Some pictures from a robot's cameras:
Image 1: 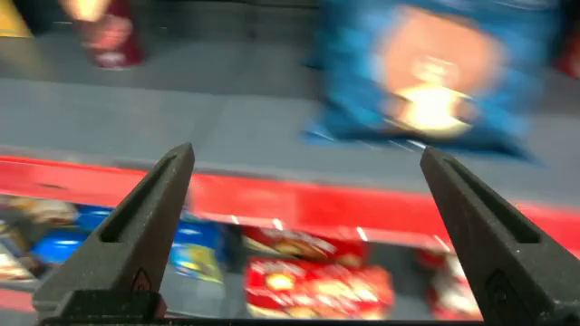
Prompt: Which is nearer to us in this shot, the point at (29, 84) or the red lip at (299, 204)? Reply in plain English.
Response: Should be the red lip at (299, 204).

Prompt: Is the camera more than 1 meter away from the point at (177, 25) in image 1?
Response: nope

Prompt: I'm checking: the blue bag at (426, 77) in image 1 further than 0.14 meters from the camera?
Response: yep

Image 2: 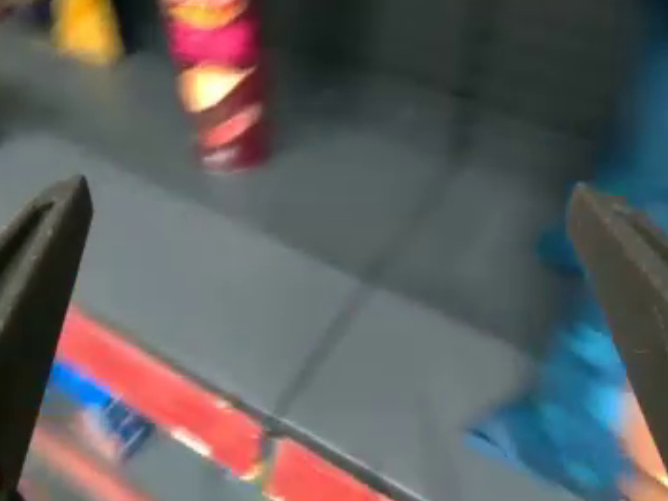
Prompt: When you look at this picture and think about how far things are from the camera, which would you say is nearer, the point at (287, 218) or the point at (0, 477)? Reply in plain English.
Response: Should be the point at (0, 477).

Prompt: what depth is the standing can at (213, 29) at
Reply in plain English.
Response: Its depth is about 0.424 meters.

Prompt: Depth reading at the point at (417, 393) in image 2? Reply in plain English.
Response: About 0.390 meters.

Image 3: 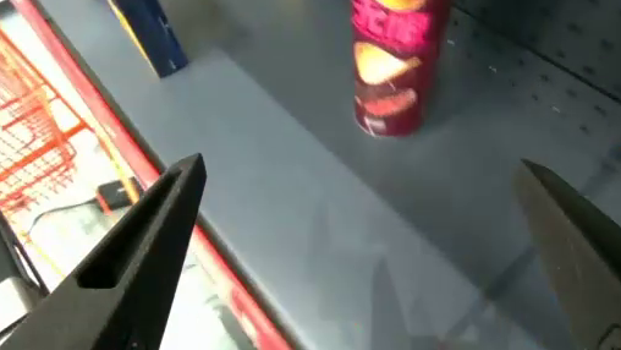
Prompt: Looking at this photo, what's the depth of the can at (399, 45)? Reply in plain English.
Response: I'd estimate 0.276 meters.

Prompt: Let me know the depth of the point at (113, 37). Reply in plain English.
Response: The point at (113, 37) sits about 0.491 meters away.

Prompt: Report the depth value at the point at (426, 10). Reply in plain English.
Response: Around 0.250 meters.

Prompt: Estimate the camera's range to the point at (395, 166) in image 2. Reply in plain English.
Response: It's roughly 0.525 meters from the lens.

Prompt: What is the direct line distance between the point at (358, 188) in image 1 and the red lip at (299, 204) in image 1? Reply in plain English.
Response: About 0.057 meters.

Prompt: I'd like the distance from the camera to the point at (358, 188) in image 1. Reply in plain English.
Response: Around 0.274 meters.

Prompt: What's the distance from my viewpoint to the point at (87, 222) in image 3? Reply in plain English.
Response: Looks like 1.408 meters.

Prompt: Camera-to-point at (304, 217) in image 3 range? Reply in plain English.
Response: I'd say 0.341 meters.

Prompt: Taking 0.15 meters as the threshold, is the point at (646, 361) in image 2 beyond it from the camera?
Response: nope

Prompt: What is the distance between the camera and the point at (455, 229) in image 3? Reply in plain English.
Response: I'd say 0.325 meters.

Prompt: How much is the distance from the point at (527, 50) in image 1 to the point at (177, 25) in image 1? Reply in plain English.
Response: It's about 0.477 meters.

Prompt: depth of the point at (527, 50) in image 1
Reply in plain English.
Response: 0.280 meters, roughly.

